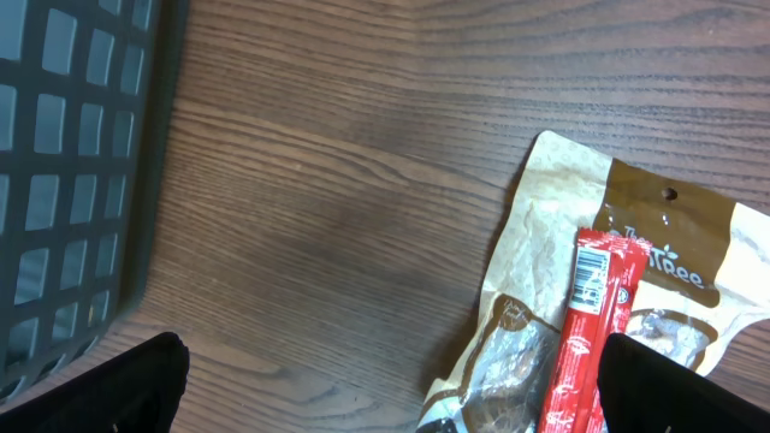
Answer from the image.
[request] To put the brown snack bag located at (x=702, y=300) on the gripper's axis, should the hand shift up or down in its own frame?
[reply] Down
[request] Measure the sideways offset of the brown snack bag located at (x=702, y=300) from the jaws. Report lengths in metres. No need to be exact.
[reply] Right 0.17 m
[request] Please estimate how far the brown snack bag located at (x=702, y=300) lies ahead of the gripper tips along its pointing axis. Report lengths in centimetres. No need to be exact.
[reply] 9 cm
